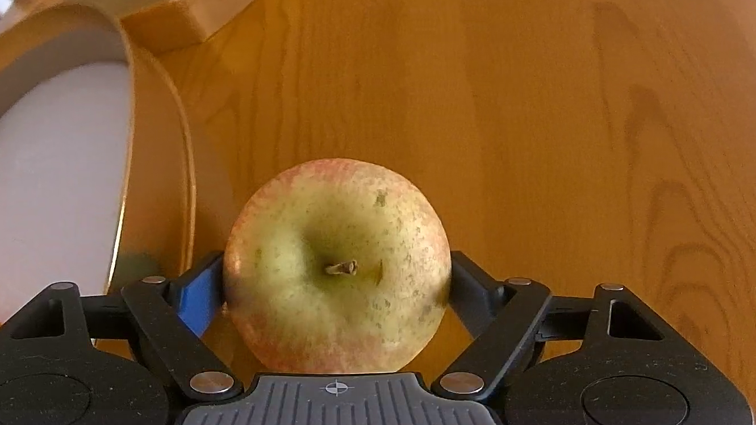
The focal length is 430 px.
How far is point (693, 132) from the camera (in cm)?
17.1
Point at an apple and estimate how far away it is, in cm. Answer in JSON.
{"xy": [337, 267], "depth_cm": 10.9}
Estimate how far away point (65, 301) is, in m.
0.074
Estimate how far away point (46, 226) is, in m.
0.227
